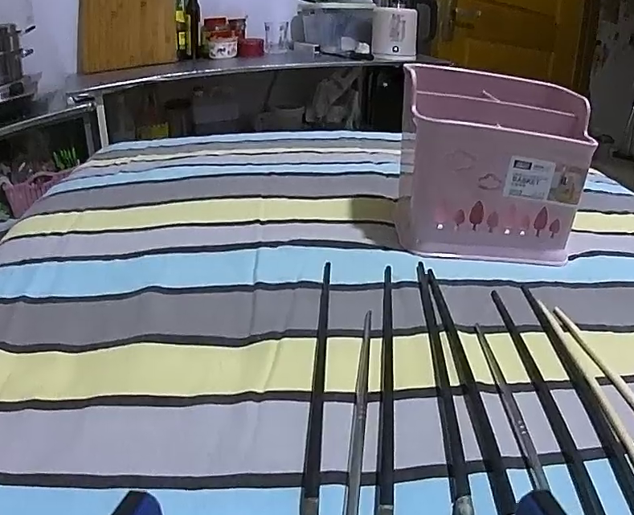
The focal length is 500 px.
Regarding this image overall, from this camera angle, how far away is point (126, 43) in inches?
57.39

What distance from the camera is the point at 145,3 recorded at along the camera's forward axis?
4.674 ft

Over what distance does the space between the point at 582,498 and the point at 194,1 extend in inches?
68.70

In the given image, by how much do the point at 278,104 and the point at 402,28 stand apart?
21.72 inches

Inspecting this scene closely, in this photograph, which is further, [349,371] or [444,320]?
[444,320]

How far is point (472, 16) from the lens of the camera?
1628 mm

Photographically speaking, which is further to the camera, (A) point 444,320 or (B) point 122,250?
(B) point 122,250

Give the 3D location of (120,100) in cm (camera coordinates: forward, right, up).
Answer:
(145.5, -62.1, 53.0)

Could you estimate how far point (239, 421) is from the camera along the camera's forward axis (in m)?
0.233

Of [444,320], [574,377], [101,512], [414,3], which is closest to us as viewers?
[101,512]

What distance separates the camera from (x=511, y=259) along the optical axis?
1.257ft

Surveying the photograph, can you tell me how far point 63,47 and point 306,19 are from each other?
83.6 centimetres

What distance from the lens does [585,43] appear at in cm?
299.8

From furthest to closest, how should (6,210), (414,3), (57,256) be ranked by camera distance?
1. (414,3)
2. (6,210)
3. (57,256)

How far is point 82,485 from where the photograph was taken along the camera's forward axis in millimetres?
195

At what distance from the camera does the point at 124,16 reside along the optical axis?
1.419 m

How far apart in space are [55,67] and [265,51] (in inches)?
28.69

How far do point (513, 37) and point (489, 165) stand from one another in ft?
5.789

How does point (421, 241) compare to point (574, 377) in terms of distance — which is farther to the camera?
point (421, 241)

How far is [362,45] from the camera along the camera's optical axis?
1.549m

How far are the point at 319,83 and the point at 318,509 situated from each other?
1693 millimetres

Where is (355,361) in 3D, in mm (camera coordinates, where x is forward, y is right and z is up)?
(273, 22, -58)

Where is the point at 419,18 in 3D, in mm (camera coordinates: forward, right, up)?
(1468, 316, 798)
